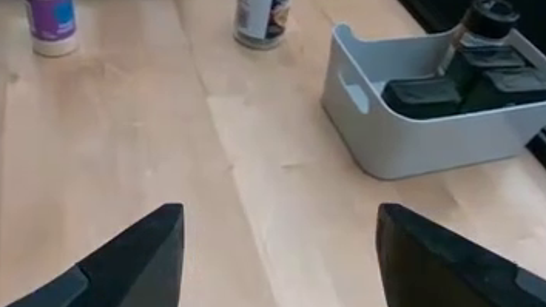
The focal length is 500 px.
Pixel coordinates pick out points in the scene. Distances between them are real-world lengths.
Straight-line distance, point (332, 110) to point (298, 34)? A rough figure will do. Answer: About 142 mm.
What's the depth to point (22, 303)? A rough figure will do. Answer: About 60 mm.
Is it the case that point (110, 295) lies farther from the camera than point (361, 218)? Return a boolean. Answer: False
closer one? point (332, 110) / point (298, 34) Answer: Point (332, 110).
Compute the depth of point (150, 97) in camera coordinates. A rough figure will do. Answer: About 480 mm.
